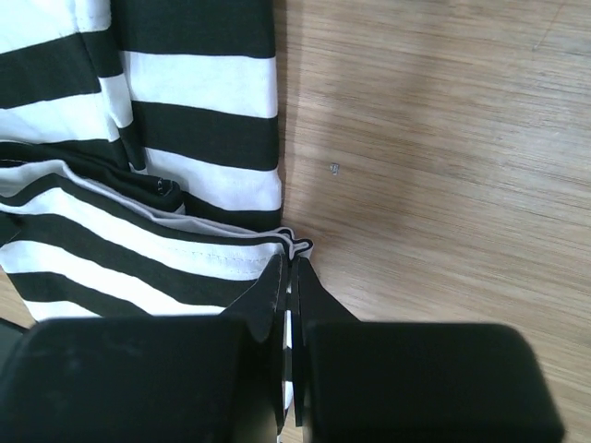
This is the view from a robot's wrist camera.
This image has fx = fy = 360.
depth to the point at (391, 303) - 6.0 inches
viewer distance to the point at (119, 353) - 1.3 inches
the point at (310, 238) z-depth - 5.9 inches
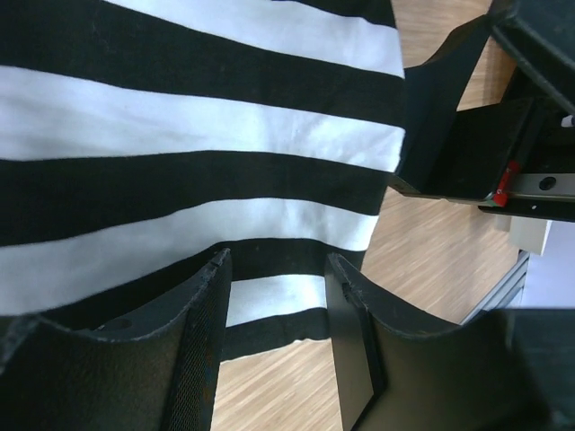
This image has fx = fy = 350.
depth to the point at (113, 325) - 2.9 inches
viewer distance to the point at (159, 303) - 3.5 inches
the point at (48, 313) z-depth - 3.9 inches
